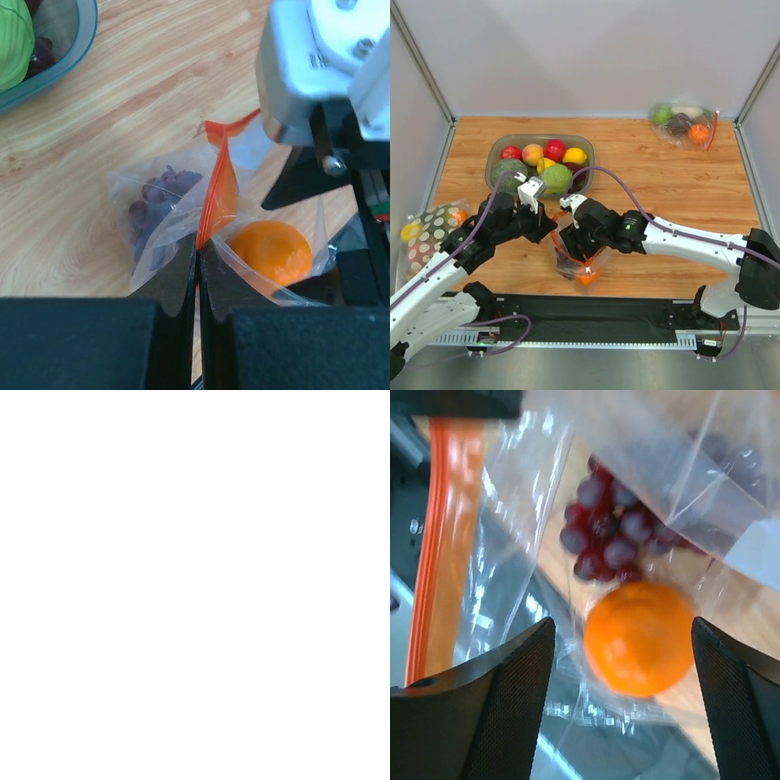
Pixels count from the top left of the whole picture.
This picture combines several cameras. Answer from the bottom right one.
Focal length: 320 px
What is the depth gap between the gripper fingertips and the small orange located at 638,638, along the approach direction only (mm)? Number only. 18
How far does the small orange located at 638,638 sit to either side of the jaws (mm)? right 8
